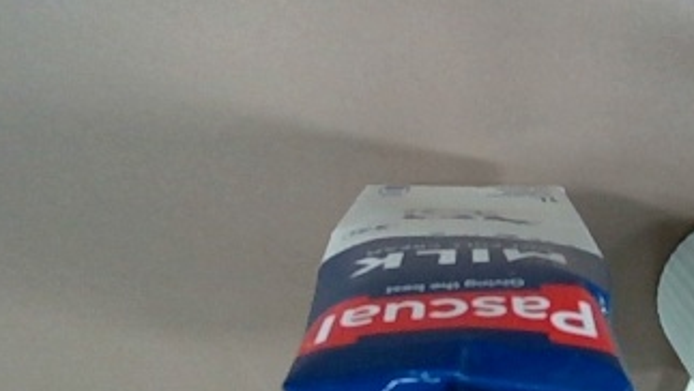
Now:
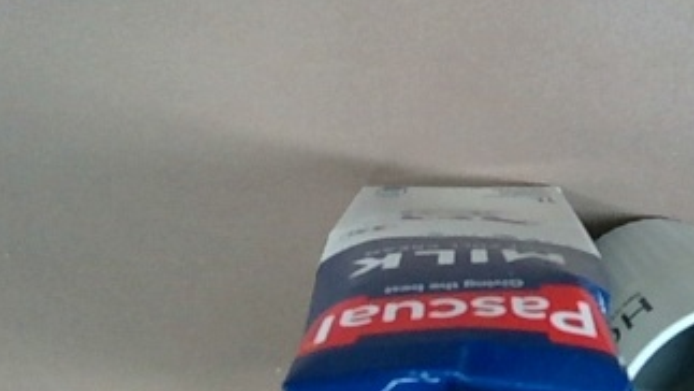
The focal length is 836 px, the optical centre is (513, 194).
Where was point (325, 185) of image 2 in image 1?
[467, 178]
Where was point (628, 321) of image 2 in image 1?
out of view
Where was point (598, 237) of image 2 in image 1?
out of view
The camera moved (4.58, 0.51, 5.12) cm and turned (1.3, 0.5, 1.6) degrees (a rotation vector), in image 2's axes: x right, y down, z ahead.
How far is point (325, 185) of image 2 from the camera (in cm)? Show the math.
Match in image 1: (467, 178)
Lens distortion: small
Corrected for the turn = (467, 178) rotated by (-1.3, -0.5, -1.6) degrees = (460, 198)
Shift in x = 460 - 325 = 135 px
Pixels from centre = 460 - 513 = -53 px
Depth = (focal length * move right - pixels from centre * move ahead) / shift = (836 * 4.58 - (-53) * 5.12) / 135 = (3828.88 - (-271.36)) / 135 = 4100.24 / 135 = 30.4 cm
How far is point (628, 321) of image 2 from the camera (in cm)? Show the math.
Match in image 1: out of view, so can't triangulate
Depth by eye: about 26.0 cm
